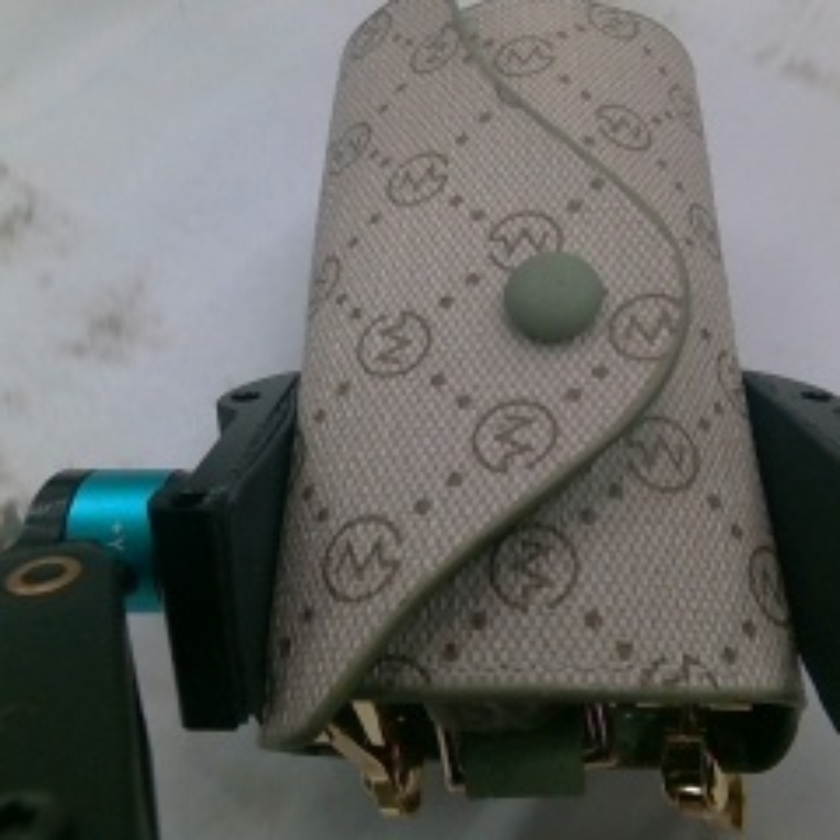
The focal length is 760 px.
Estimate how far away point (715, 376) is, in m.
0.086
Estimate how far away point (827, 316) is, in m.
0.144
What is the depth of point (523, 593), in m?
0.074
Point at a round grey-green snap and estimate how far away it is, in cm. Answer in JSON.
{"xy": [554, 288], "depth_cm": 7.8}
